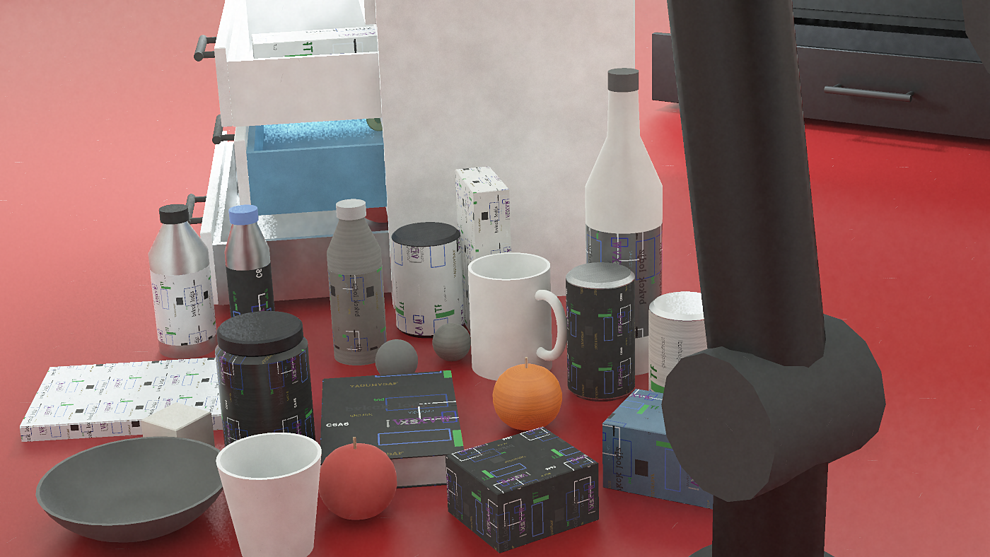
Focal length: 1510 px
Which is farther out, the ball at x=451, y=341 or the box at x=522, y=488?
the ball

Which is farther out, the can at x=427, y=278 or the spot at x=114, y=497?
the can at x=427, y=278

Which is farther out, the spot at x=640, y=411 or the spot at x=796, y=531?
the spot at x=640, y=411

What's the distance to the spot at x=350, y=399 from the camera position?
approx. 141 cm

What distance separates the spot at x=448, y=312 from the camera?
approx. 162 cm

